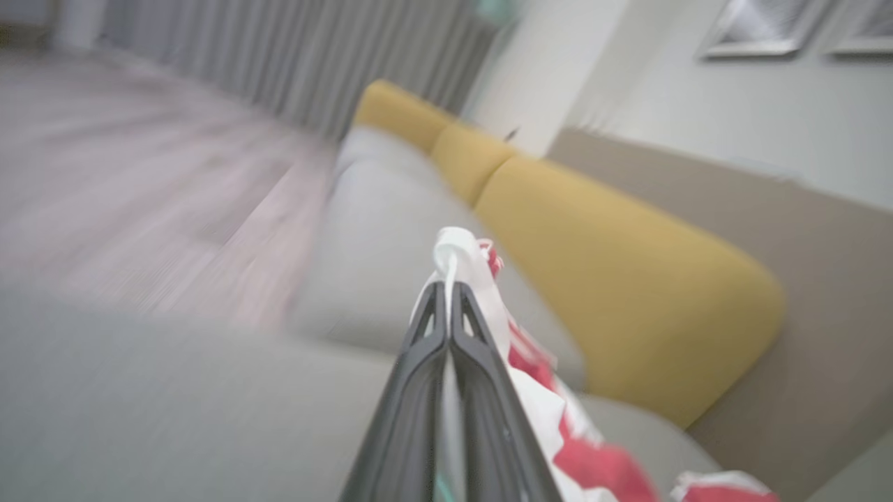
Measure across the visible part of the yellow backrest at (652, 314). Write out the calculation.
True size ≈ 83.0 cm
Edges: (495, 237), (752, 363)
Size in the image = sqrt((752 - 495)^2 + (363 - 237)^2) = 286 px
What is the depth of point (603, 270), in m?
0.821
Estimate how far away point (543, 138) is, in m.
1.861
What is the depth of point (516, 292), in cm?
83.7
